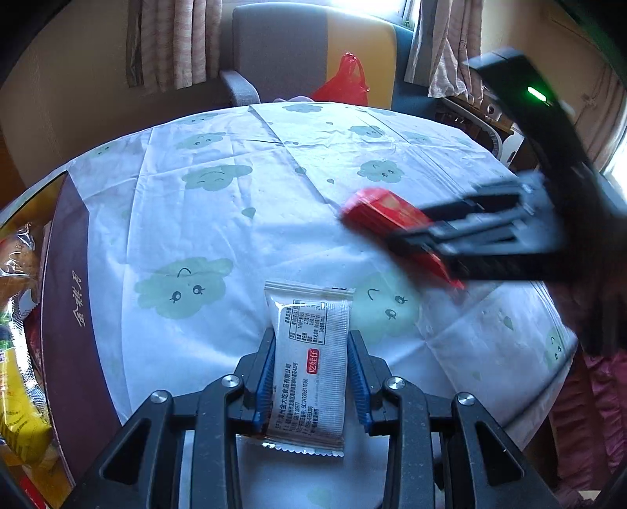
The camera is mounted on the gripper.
Looking at this photo, is the red packet at (388, 213) farther from the camera than the white snack packet at (310, 360)? True or false?
true
which of the spot at pixel (313, 167) and the red plastic bag at (345, 84) does the camera see from farther away
red plastic bag at (345, 84)
Relative to the spot at pixel (180, 424), how far back does the spot at pixel (441, 305) sit, in millimeters? Just the number.
90
Give the 3D distance separating the spot at pixel (180, 424) and the white snack packet at (310, 360). Use millimeters. Just the number.
68
Is the spot at pixel (197, 185) nearer to the point the photo was taken from than the spot at pixel (233, 390)? True or false?
false
How much distance separates the camera from the spot at pixel (325, 369), in millimeters? Just the number.
110
How far is the spot at pixel (250, 123) from the red plastic bag at (345, 84), in millimeters? Just the number.
462
Please tell me the depth of the spot at pixel (250, 123) as seen from the camera. Use millimeters. Just the number.
288
